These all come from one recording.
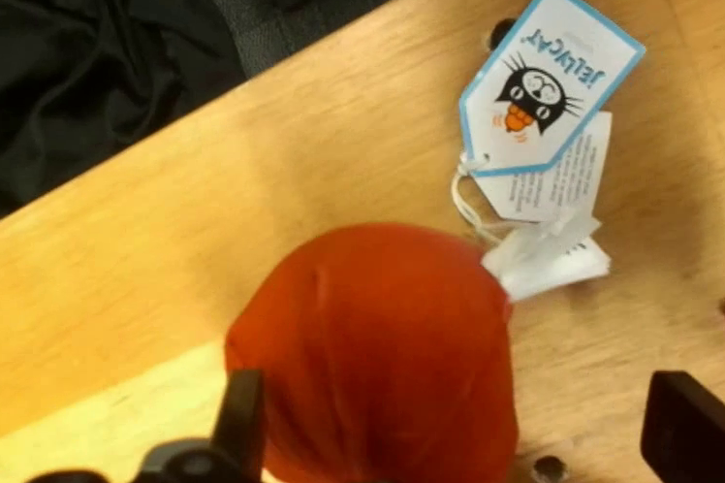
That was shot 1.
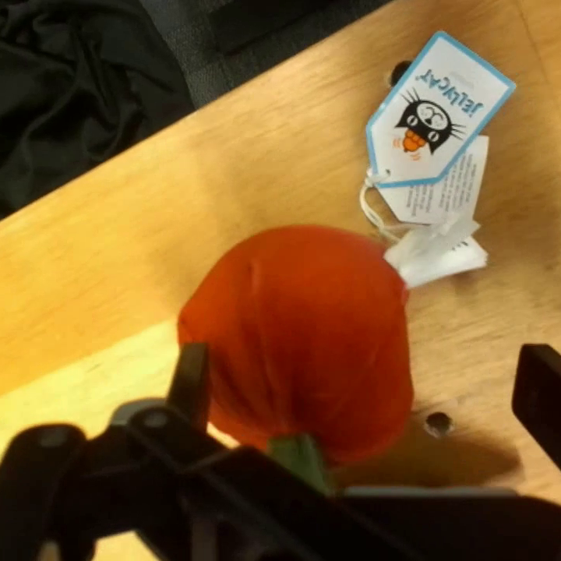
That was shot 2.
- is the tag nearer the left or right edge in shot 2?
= right
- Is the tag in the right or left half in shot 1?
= right
